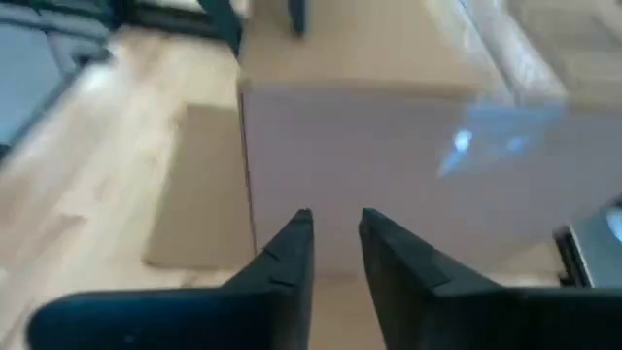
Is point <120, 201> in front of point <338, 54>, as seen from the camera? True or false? False
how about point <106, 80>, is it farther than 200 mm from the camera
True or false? True
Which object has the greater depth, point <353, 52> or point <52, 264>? point <52, 264>
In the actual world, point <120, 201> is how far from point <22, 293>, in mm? 129
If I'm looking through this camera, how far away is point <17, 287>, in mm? 328
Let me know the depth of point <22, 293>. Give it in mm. 324
